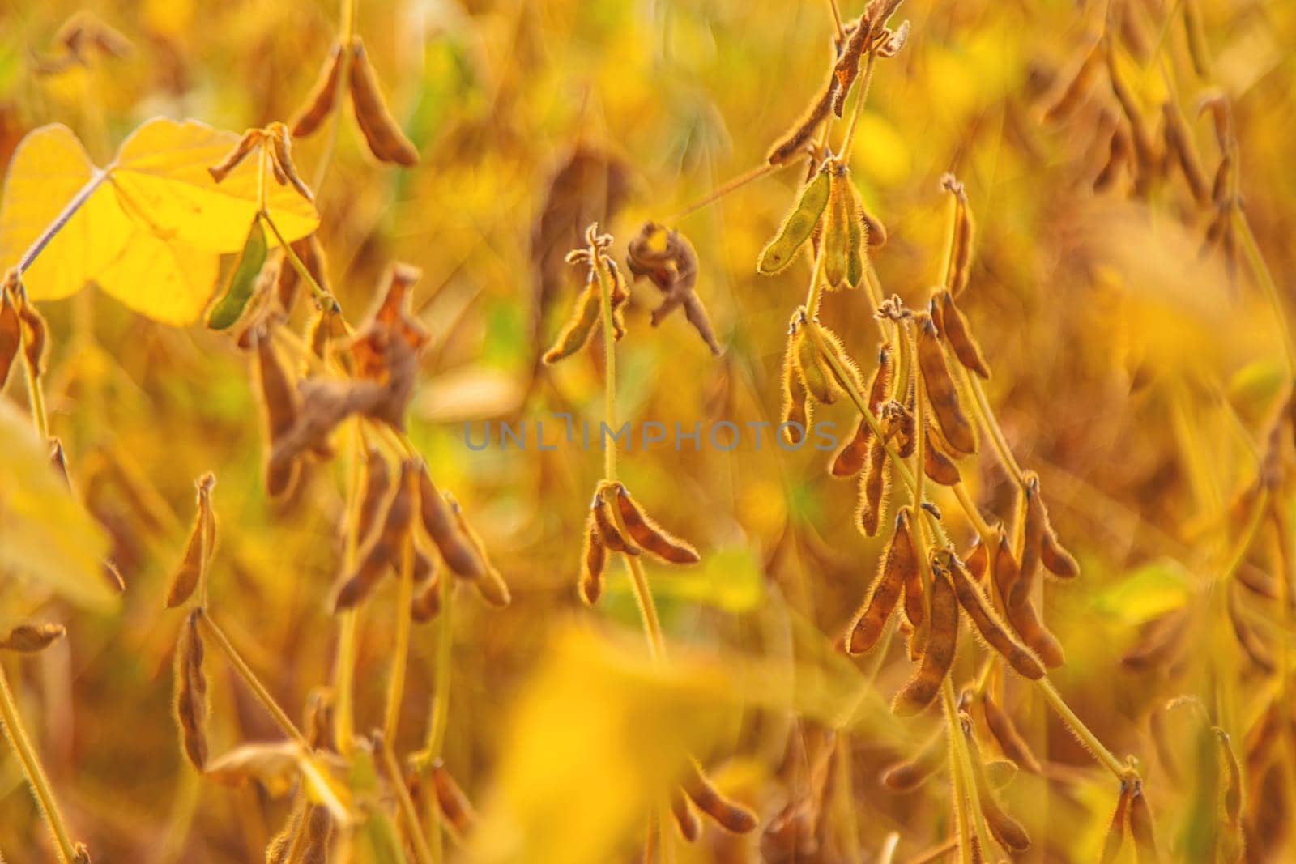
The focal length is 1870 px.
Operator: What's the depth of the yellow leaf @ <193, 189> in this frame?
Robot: About 658mm from the camera.
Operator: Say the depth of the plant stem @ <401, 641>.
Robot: It's 551mm away.
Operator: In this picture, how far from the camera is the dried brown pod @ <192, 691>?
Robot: The depth is 595mm.
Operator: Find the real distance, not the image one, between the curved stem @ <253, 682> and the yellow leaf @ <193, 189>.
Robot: Roughly 180mm in a straight line.
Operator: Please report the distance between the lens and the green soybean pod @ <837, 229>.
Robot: It's 592mm away.
